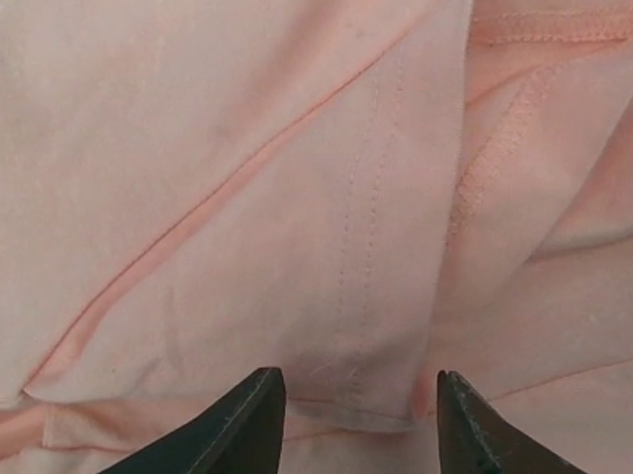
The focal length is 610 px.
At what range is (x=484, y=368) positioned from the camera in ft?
0.56

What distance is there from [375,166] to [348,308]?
3.6 centimetres

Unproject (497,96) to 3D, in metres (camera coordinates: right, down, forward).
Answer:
(0.046, -0.036, 0.153)

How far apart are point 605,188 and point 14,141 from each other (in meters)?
0.15

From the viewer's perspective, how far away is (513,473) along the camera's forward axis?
0.08 m

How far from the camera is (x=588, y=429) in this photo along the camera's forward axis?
16.6cm

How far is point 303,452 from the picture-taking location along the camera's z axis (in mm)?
174

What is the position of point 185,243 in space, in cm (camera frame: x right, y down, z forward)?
(-3.2, 0.2, 15.9)

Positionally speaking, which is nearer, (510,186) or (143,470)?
(143,470)

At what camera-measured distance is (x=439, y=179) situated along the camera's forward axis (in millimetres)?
140

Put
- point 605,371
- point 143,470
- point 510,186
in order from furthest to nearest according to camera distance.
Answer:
point 605,371 > point 510,186 > point 143,470

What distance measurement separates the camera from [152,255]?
0.17 meters

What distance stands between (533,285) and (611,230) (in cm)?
2.7

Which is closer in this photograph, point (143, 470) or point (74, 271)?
point (143, 470)

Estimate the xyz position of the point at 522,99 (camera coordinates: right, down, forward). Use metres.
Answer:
(0.051, -0.034, 0.148)

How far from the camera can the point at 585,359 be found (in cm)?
16.7

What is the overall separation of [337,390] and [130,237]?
6.7 cm

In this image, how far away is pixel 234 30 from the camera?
6.64 inches

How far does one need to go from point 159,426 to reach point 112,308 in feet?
0.12

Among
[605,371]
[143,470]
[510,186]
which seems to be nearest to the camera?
[143,470]

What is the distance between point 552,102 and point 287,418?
110 millimetres

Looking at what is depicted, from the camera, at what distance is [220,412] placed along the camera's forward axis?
0.11 m
